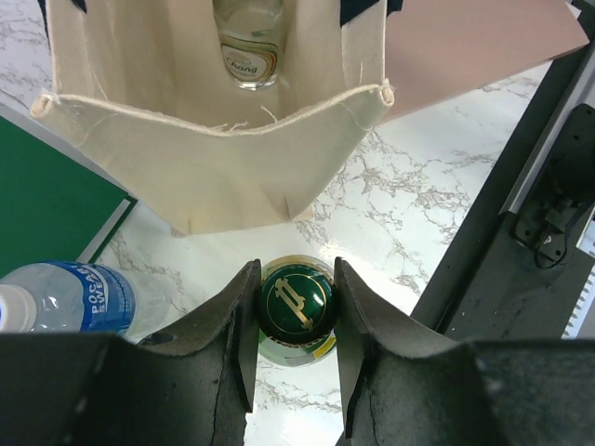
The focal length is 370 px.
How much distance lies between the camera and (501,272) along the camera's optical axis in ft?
1.31

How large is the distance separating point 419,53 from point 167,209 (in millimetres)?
355

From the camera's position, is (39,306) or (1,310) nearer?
(1,310)

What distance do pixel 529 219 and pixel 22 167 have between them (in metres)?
0.52

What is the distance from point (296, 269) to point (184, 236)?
11.16 inches

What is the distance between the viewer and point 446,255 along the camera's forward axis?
1.334ft

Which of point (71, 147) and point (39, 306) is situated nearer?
point (39, 306)

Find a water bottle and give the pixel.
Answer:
(65, 297)

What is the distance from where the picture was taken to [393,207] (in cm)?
40.8

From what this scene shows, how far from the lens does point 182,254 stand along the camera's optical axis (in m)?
0.38

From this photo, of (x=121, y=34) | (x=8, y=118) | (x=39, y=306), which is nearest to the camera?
(x=39, y=306)

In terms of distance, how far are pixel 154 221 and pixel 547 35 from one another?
520mm

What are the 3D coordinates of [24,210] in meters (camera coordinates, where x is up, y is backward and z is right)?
(0.012, -0.325, -0.251)

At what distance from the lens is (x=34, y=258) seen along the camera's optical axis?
31.5cm

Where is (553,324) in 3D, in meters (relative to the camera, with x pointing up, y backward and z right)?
(-0.109, -0.390, 0.271)

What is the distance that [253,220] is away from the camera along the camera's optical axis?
0.38 meters

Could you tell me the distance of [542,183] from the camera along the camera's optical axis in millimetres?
419

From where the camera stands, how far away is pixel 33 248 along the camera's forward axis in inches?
12.49

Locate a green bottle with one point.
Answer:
(297,307)
